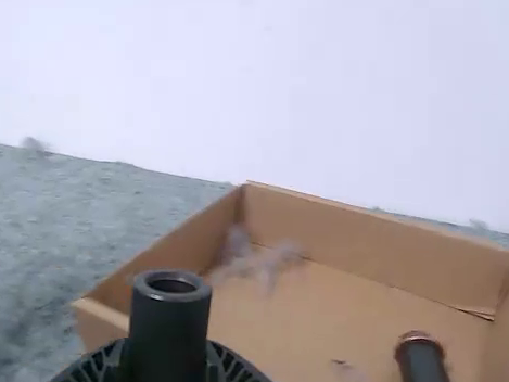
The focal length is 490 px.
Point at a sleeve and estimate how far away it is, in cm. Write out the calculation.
Position in the image: (169, 317)
Opposite edges: (128, 349), (205, 355)
Size in pixels = √((205 - 128)² + (355 - 349)²) = 77 px
True size ≈ 1.8 cm
Depth = focal length · true size / size in pixels = 490 · 1.8 / 77 = 11.5 cm
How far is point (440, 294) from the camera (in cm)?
26.7
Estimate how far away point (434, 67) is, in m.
0.33
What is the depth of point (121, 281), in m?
0.24
